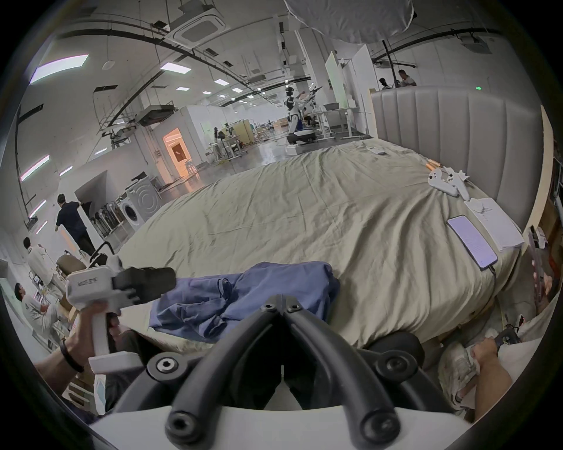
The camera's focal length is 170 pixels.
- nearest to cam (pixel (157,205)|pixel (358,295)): Pixel (358,295).
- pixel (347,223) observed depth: 40.3 cm.
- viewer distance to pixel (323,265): 26.3 cm.
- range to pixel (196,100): 548.4 cm.
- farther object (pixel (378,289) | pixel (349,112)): Pixel (349,112).
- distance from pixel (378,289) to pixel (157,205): 327.0 cm.
